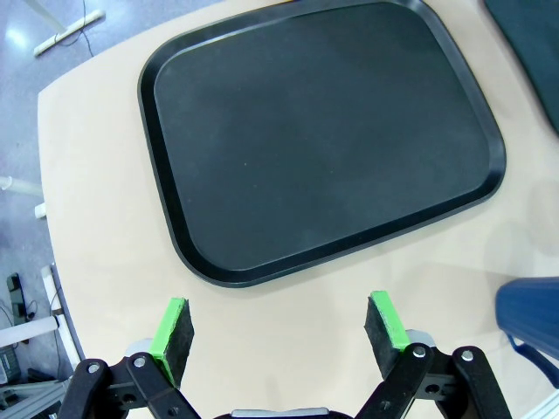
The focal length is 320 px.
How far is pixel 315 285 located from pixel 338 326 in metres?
0.04

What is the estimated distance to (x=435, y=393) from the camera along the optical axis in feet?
0.28

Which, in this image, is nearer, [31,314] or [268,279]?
[268,279]

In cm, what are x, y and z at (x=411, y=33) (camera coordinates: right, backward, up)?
(15.0, -29.2, 20.4)

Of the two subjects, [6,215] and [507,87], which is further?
[6,215]

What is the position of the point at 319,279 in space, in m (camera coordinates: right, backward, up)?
(0.036, -0.277, -0.058)

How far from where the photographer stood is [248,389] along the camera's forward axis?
270 millimetres

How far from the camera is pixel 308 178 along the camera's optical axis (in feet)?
0.92

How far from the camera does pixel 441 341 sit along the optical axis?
26.8 centimetres

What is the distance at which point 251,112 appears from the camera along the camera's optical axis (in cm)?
28.8

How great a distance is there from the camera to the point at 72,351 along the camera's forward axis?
39.34 inches

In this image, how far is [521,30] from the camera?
29.1cm

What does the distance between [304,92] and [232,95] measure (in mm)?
69

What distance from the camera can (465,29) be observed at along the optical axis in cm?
29.5

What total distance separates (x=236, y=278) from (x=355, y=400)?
0.554 feet

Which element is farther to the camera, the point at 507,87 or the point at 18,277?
the point at 18,277

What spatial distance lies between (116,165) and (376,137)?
0.26m

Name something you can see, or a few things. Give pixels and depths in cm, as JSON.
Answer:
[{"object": "mug", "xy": [527, 318], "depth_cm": 20.8}]
